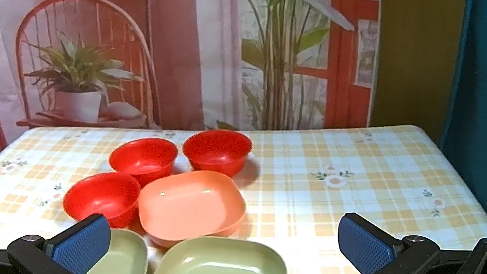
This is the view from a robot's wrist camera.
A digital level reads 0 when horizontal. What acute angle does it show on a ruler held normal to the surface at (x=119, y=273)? 83 degrees
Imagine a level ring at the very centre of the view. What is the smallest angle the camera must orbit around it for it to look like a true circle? 62 degrees
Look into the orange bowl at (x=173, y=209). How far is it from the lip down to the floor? 0.029 m
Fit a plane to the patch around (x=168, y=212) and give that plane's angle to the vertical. 81 degrees
